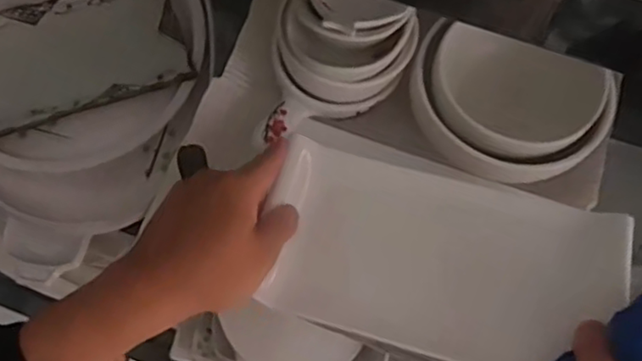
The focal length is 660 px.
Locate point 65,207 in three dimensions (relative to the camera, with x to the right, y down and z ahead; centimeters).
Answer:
(-22.2, 2.3, 56.1)

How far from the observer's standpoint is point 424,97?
532 mm

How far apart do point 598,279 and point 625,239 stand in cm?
4.2

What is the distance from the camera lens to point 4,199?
0.559 metres

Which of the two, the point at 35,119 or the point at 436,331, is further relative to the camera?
the point at 35,119

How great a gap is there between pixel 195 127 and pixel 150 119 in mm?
57

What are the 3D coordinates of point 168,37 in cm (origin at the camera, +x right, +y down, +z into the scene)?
(-14.1, -13.2, 59.9)

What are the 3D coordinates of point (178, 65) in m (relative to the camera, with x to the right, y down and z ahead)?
(-0.128, -0.103, 0.583)

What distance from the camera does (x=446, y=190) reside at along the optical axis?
18.88 inches

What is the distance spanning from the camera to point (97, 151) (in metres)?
0.566

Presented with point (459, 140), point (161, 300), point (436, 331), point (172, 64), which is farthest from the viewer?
point (172, 64)

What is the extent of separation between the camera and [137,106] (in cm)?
57.3

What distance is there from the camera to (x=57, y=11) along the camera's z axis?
1.959ft

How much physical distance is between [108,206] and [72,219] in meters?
0.033

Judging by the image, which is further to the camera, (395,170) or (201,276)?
(395,170)

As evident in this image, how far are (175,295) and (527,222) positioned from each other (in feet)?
0.799

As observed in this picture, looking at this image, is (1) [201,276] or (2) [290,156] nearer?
(1) [201,276]

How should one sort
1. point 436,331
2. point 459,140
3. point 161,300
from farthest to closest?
point 459,140
point 436,331
point 161,300

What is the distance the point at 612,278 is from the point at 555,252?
0.121 ft

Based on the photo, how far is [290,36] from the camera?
1.620 feet

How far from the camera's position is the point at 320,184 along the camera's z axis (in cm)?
47.9

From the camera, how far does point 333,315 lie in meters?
0.444

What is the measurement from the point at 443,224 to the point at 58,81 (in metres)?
0.361
